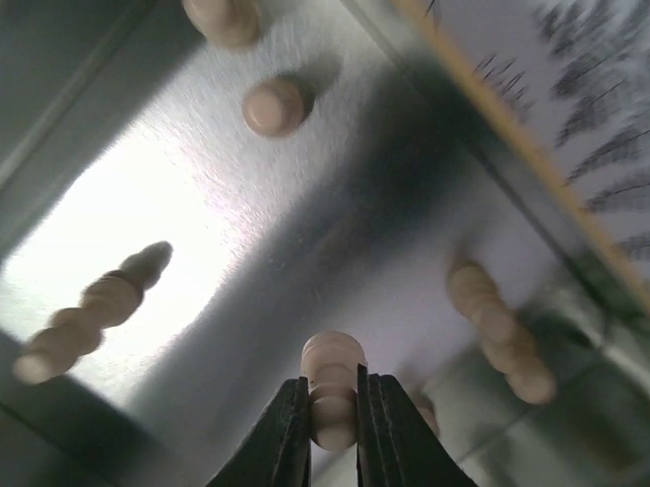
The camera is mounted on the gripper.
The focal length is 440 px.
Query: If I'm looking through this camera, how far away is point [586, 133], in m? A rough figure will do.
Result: 0.13 metres
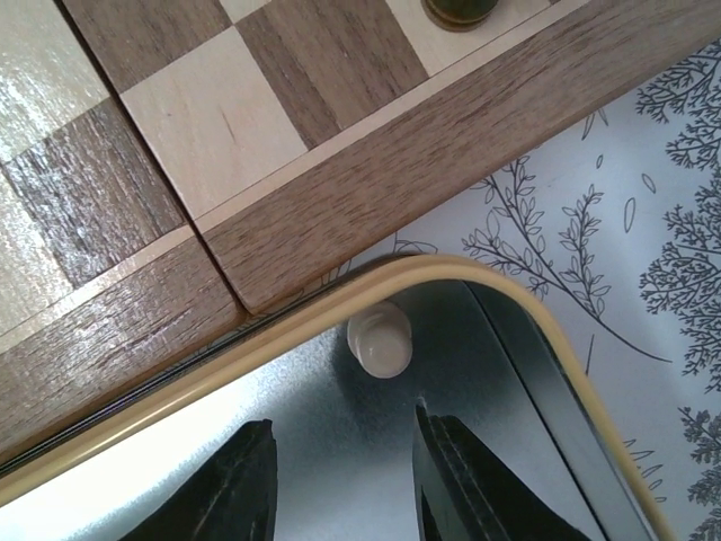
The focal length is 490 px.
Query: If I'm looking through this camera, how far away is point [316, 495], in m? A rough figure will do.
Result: 0.13 metres
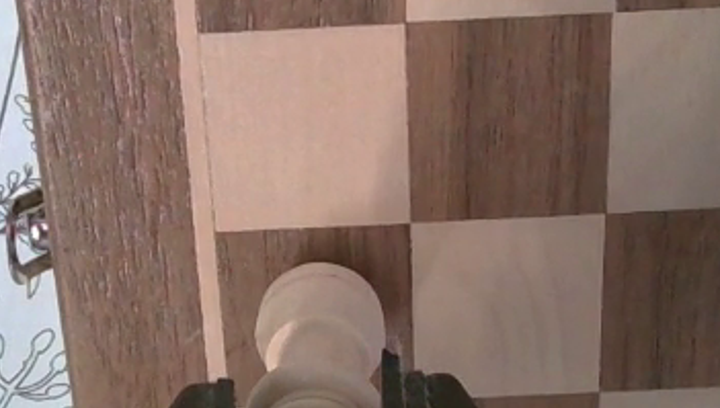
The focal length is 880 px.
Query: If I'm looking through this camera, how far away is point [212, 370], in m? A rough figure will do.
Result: 0.14 metres
